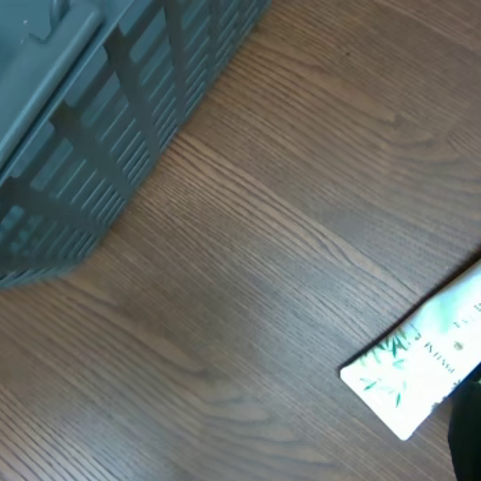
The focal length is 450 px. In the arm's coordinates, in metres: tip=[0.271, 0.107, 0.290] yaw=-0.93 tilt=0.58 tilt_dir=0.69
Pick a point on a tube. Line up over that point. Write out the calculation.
Tube: pixel (403, 376)
Where the gripper would land: (215, 329)
Error right in the picture ≈ 0.152 m
Error up in the picture ≈ -0.036 m
Picture right, in the arm's axes = (cos(yaw), sin(yaw)) = (cos(-0.93), sin(-0.93)) = (0.598, -0.802)
Picture up, in the arm's axes = (-sin(yaw), cos(yaw)) = (0.802, 0.598)
Move = error right × picture right + error up × picture up = 0.152 × (0.598, -0.802) + (-0.036) × (0.802, 0.598) = (0.062, -0.143) m
Goal = tip + move = (0.271, 0.107) + (0.062, -0.143) = (0.333, -0.036) m
Distance to move = √(0.062² + (-0.143)²) = 0.156 m
Already lined up (within 0.02 m)? 0.156 ≥ 0.02, so no
